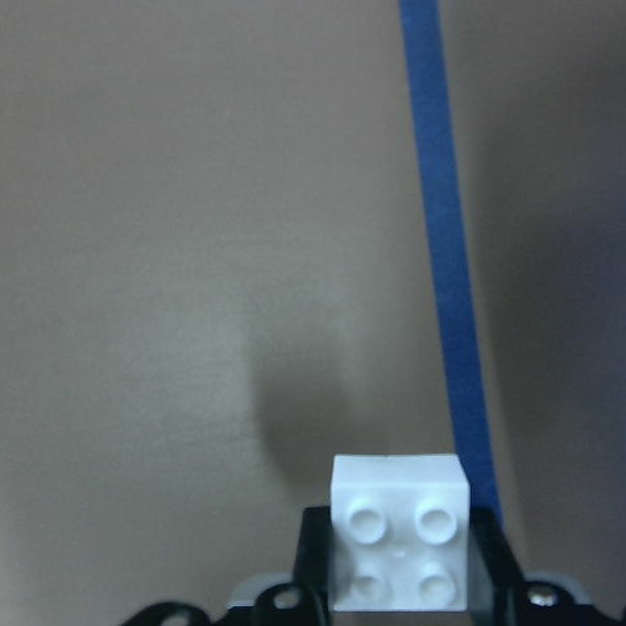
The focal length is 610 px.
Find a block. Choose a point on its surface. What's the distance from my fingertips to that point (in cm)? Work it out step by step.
Where the fingertips would meet: at (404, 538), depth ≈ 16.0 cm
Block: at (398, 508), depth ≈ 14.2 cm
Ahead = object depth - fingertip depth = 14.2 - 16.0 = -1.8 cm
Right of the fingertips ≈ -0.3 cm
Down from the fingertips ≈ -1.4 cm
Distance = sqrt(ahead^2 + right^2 + down^2) = sqrt((-1.8)^2 + (-0.3)^2 + (-1.4)^2) = 2.3 cm
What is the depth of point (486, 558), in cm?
13.5
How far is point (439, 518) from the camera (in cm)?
14.2
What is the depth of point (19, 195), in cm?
17.0
